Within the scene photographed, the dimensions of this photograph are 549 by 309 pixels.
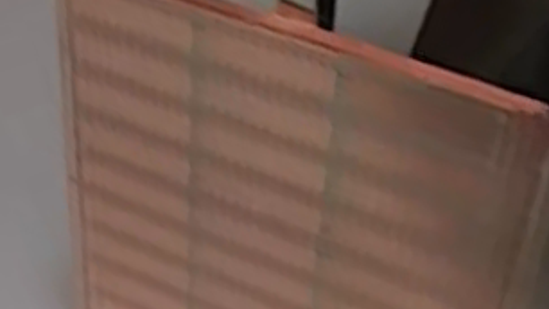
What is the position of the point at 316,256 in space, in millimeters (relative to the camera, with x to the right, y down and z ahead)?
(31, 75, 843)

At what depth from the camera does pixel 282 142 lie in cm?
80.4

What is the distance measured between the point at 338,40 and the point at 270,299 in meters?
0.241

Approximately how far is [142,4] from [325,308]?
26.5 centimetres

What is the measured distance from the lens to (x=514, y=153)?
0.707 metres

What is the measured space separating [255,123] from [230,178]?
0.210 ft

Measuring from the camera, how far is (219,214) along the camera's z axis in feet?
2.869

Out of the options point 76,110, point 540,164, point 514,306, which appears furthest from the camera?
point 76,110

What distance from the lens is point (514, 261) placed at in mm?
763

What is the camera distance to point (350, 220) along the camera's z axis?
31.82 inches

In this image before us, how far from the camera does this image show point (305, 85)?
0.763 meters

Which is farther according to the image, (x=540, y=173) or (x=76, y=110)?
(x=76, y=110)

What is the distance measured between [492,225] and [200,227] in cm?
24.9

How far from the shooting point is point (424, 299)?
814mm

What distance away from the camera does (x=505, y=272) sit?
77.0 centimetres

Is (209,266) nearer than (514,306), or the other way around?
(514,306)

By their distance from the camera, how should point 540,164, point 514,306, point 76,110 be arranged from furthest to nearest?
point 76,110, point 514,306, point 540,164

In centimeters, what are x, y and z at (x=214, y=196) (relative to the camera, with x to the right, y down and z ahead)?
(-4.6, 3.2, 87.0)

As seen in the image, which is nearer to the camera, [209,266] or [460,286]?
[460,286]

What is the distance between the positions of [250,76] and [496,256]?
0.207 m

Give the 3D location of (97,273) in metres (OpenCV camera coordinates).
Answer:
(-0.148, 0.100, 0.953)

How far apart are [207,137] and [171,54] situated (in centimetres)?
6.6

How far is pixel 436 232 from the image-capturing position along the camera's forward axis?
30.39 inches
